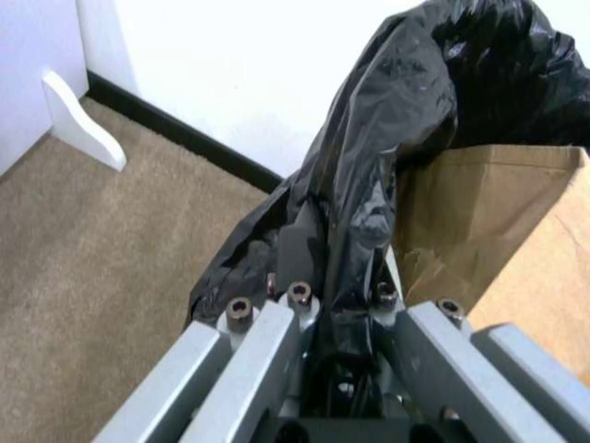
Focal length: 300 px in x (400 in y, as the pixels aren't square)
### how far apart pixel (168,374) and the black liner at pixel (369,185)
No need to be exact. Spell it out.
Three inches.

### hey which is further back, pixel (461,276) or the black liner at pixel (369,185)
Pixel (461,276).

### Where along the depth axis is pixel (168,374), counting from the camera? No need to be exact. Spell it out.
Three inches.

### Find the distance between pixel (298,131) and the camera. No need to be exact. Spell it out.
Twenty-four inches.

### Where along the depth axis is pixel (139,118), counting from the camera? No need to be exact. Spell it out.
Twenty-six inches.

